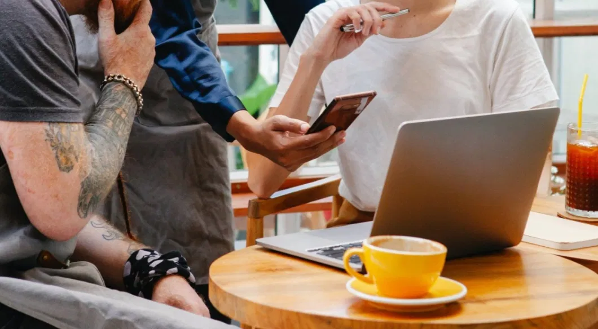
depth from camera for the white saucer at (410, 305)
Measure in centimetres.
144 centimeters

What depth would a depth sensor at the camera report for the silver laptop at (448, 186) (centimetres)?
158 centimeters

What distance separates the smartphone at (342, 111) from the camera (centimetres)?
187 centimeters

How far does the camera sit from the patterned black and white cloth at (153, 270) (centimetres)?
183 centimeters

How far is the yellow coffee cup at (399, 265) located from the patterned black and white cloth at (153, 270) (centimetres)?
54 centimeters

